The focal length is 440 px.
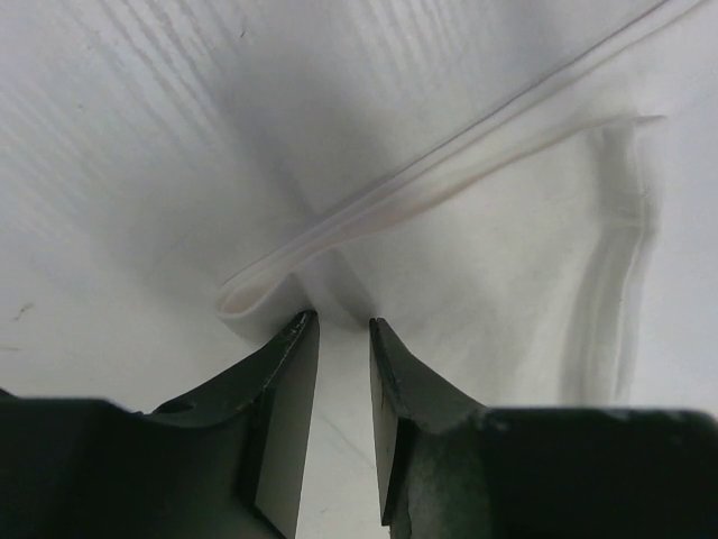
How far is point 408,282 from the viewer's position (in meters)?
0.148

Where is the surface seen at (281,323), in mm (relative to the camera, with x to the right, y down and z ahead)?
(-26, 17, 152)

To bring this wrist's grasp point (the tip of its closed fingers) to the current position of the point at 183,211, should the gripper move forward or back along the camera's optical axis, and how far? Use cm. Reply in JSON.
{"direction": "back", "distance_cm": 2.5}

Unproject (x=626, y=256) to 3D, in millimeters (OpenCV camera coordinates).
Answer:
(94, -6, 153)

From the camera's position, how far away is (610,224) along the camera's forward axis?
0.144 metres

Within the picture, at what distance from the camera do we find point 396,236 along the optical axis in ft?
0.451

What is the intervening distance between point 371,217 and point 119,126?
0.071 meters

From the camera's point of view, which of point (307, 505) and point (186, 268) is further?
point (307, 505)

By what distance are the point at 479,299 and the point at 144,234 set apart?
0.364 feet

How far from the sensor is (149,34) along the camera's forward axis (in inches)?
3.92

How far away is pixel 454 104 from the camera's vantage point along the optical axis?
117mm

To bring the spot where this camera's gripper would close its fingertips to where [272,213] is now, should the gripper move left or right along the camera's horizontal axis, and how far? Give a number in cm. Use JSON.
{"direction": "left", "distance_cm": 2.0}

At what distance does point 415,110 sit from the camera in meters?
0.116

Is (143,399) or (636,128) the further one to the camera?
(143,399)

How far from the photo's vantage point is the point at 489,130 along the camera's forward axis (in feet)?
0.399

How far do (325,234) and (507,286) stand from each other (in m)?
0.067

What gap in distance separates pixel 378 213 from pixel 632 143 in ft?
0.254

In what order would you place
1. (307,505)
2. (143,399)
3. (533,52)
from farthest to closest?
(307,505) > (143,399) > (533,52)

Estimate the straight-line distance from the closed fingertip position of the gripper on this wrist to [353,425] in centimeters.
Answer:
6.2

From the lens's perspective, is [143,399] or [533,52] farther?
[143,399]

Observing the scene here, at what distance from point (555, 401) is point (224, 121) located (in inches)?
6.90

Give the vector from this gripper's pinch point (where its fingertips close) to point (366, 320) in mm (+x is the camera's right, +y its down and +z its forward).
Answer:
(8, -1, 7)

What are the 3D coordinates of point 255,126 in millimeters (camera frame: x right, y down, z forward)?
(-26, -38, 114)

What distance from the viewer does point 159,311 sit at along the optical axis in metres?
0.143

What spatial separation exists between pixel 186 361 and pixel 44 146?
0.081 metres

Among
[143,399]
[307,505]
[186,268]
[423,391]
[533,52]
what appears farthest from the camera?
[307,505]

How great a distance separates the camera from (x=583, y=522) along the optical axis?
0.028m
